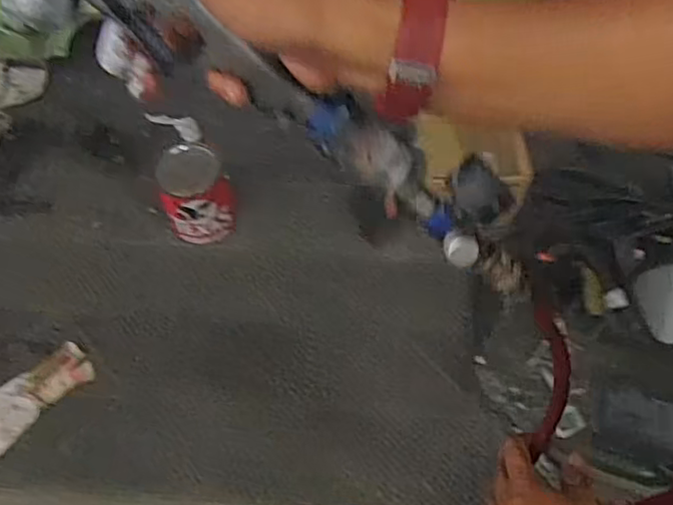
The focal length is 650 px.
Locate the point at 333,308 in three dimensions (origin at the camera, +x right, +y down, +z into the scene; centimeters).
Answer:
(-0.6, 13.3, 155.7)

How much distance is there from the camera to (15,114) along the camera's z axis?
70.76 inches

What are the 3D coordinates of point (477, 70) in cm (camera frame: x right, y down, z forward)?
(6.9, -8.9, 31.9)

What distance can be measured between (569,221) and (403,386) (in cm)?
54.8

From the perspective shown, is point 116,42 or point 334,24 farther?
point 116,42

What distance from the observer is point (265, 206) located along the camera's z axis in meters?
1.573

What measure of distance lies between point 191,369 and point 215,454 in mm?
200

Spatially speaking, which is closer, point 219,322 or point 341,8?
point 341,8

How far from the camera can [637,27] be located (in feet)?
1.020

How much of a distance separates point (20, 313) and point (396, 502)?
967 mm

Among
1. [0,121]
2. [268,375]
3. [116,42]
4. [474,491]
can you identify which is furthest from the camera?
[0,121]

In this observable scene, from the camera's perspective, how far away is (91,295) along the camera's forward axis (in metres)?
1.561

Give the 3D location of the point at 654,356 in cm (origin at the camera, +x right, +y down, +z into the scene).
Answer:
(67.3, 21.9, 137.5)

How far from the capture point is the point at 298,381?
146.1cm

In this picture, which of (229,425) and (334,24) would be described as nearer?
(334,24)

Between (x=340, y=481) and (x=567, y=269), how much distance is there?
0.683m

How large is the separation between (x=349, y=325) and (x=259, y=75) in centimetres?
116.7

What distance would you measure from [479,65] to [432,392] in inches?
46.37

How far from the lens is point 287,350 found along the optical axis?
58.94 inches

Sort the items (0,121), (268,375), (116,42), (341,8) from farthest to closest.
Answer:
(0,121) > (268,375) > (116,42) > (341,8)

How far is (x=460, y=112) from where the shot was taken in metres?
0.338

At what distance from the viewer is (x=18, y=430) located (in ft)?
4.543

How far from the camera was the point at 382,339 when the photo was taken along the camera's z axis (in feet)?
4.808
